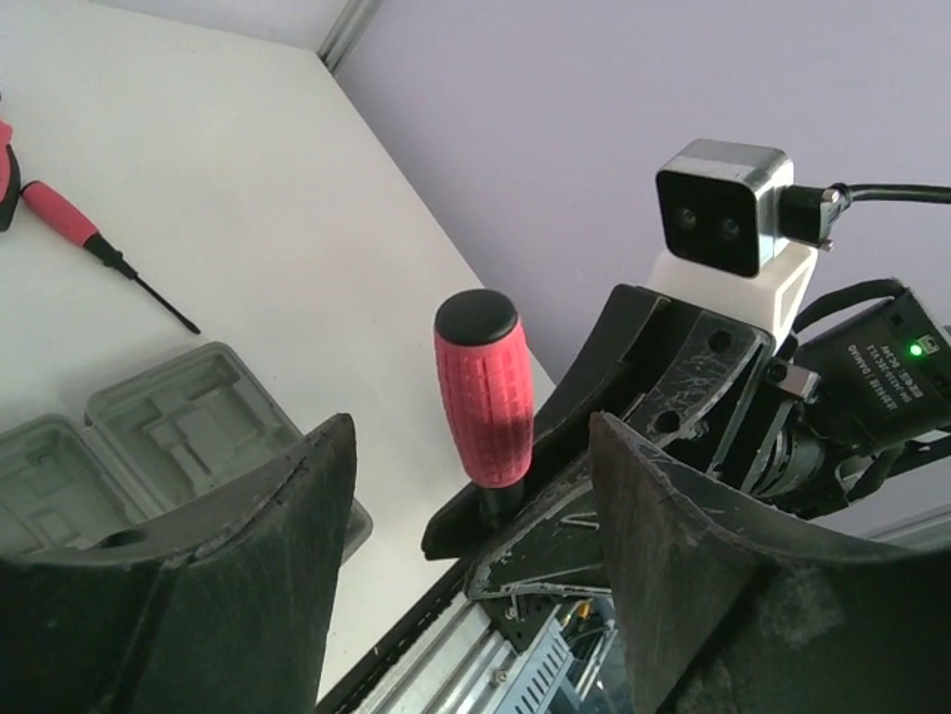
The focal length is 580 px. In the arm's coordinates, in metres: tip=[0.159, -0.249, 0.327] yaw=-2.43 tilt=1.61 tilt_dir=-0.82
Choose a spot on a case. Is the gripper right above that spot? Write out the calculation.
Case: at (189, 424)
Spot straight below the gripper: (471, 430)
Offset right in the image ≈ -0.020 m
Offset up in the image ≈ 0.165 m
Image right, in the arm's axes = (cos(yaw), sin(yaw)) = (cos(-2.43), sin(-2.43)) = (-0.757, -0.653)
Image up, in the arm's axes = (-sin(yaw), cos(yaw)) = (0.653, -0.757)
Move = offset right × image right + offset up × image up = -0.020 × (-0.757, -0.653) + 0.165 × (0.653, -0.757) = (0.123, -0.112) m
Goal = tip + move = (0.159, -0.249) + (0.123, -0.112) = (0.282, -0.361) m
Length of the move = √(0.123² + (-0.112)²) = 0.166 m
Lined up (within 0.02 m)? 0.166 ≥ 0.02, so no
